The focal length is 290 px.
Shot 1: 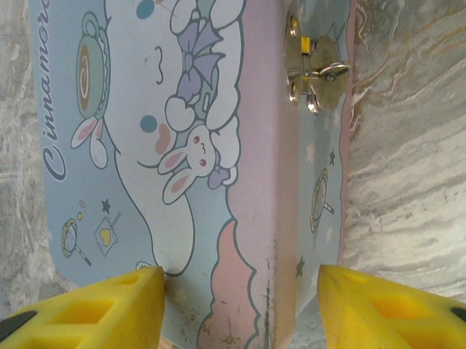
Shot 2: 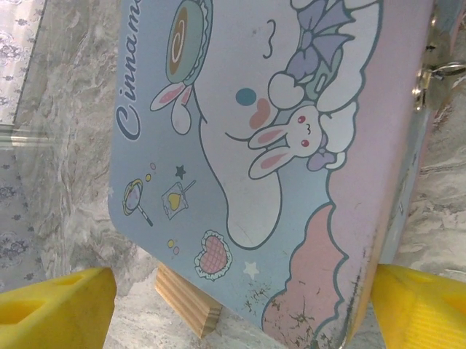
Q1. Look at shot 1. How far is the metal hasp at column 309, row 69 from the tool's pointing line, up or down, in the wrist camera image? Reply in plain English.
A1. In the tool frame, the up-or-down offset from the tool line to the metal hasp at column 309, row 69 is 6.4 centimetres up.

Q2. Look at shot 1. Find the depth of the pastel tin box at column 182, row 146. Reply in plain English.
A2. Measured from the camera, the pastel tin box at column 182, row 146 is 8.2 centimetres away.

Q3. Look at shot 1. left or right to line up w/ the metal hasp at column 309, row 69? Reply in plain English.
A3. To bring the tool in line with the metal hasp at column 309, row 69, nudge it right.

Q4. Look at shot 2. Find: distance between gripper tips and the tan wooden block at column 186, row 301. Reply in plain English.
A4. The gap between the jaw tips and the tan wooden block at column 186, row 301 is about 13.4 centimetres.

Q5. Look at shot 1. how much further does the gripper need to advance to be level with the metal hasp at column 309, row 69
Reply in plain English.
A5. Ignoring sideways offset, the metal hasp at column 309, row 69 is ahead of the fingertips along the tool axis by 1.4 centimetres.

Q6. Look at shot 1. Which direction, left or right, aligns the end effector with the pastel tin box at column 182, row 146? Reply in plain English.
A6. Aligning the TCP with the pastel tin box at column 182, row 146 requires a shift to the left.

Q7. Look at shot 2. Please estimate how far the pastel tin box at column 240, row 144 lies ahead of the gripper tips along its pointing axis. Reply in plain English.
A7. For the fingertips to be even with the pastel tin box at column 240, row 144, the arm must advance 1.8 centimetres.

